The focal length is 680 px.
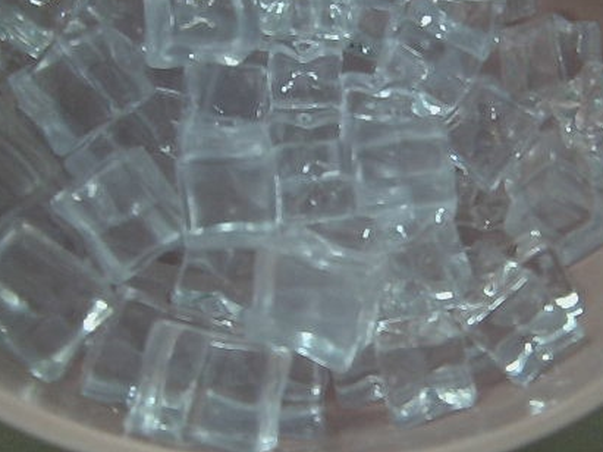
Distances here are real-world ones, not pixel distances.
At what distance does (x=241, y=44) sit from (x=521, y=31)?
0.084 meters

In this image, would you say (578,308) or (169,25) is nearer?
(578,308)

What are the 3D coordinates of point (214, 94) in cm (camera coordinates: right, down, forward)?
(-2.2, -3.4, 17.5)

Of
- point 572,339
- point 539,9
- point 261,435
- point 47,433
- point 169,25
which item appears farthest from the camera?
point 539,9

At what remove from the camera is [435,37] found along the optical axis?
18.9 centimetres

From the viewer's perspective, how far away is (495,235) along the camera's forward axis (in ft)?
0.579

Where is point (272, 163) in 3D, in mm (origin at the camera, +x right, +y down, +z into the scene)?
(-7, -15, 162)

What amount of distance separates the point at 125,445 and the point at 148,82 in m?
0.103

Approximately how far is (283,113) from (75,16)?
0.058 m

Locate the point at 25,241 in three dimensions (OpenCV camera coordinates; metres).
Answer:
(-0.055, 0.003, 0.141)

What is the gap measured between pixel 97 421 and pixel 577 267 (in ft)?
0.398

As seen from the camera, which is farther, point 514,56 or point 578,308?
point 514,56

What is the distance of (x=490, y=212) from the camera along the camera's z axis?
7.05 inches

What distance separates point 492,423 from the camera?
115mm

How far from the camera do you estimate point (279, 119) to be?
0.174 meters

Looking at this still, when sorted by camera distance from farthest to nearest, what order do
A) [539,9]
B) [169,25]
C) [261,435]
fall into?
[539,9] → [169,25] → [261,435]

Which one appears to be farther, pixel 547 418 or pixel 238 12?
pixel 238 12

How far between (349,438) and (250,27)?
105mm

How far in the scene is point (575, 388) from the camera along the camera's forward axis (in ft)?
0.373

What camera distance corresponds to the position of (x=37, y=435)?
0.323 ft

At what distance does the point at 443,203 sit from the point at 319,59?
0.167ft

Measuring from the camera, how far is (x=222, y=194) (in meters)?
0.157

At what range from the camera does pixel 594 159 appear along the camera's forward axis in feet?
0.584
